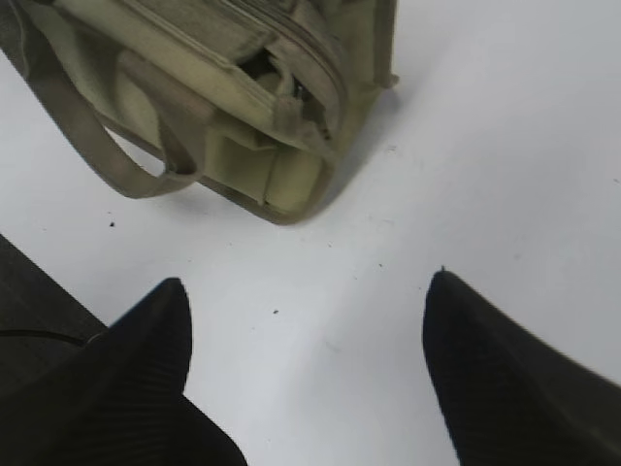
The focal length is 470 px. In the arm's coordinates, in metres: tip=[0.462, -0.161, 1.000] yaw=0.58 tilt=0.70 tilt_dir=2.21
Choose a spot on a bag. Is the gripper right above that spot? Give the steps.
Bag: at (250, 94)
Where the gripper would land: (316, 336)
Gap right in the picture ~ -0.026 m
Gap up in the picture ~ 0.096 m
Picture right, in the arm's axes = (cos(yaw), sin(yaw)) = (cos(0.58), sin(0.58)) = (0.836, 0.548)
Picture up, in the arm's axes = (-sin(yaw), cos(yaw)) = (-0.548, 0.836)
Move = gap right * picture right + gap up * picture up = -0.026 * (0.836, 0.548) + 0.096 * (-0.548, 0.836) = (-0.074, 0.066) m
Goal = tip + move = (0.462, -0.161) + (-0.074, 0.066) = (0.388, -0.095) m
Length of the move = sqrt((-0.074)**2 + 0.066**2) = 0.099 m
Lined up (within 0.02 m)? 0.099 >= 0.02, so no
